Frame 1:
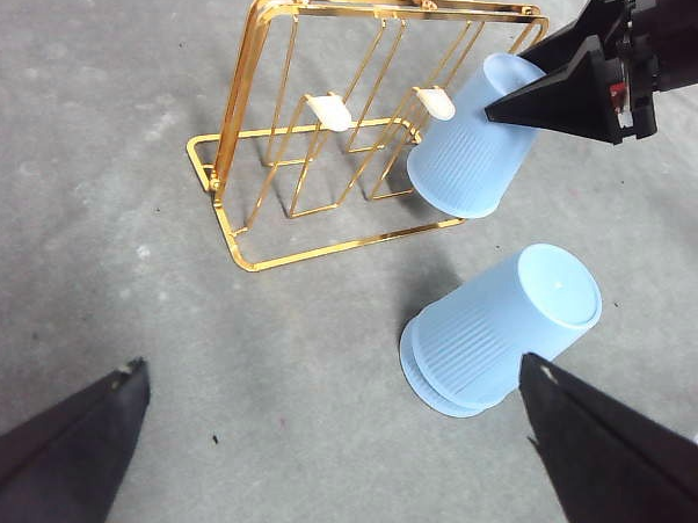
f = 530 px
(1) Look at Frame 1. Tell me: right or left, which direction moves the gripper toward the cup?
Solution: Right
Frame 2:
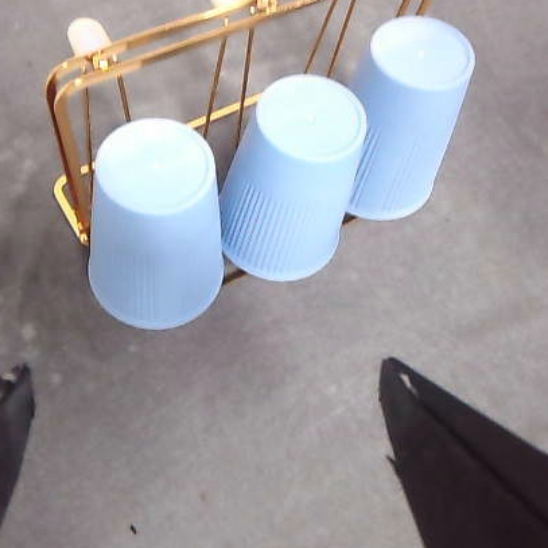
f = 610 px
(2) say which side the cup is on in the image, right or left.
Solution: Left
